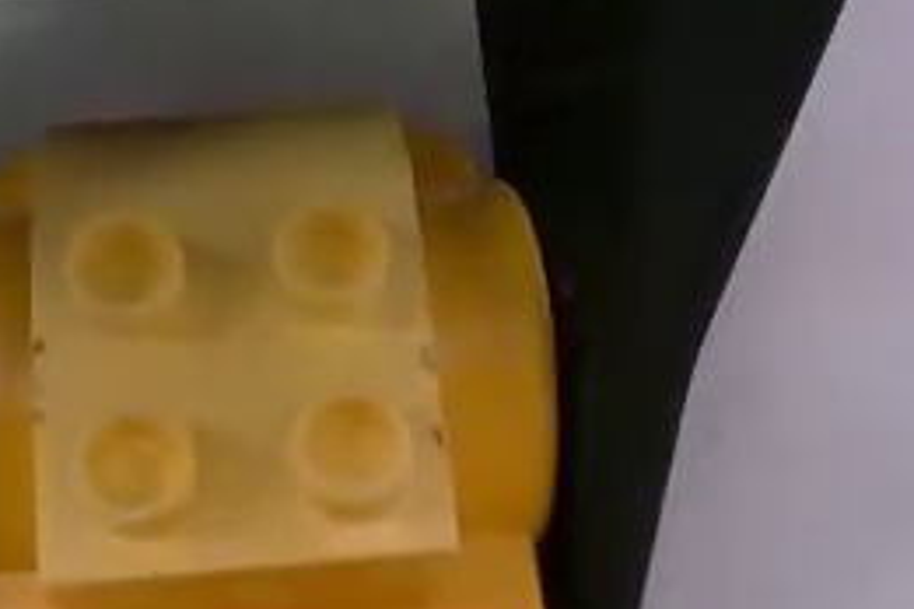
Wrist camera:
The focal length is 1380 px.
the yellow block @ (243,344) z-depth - 4 in.
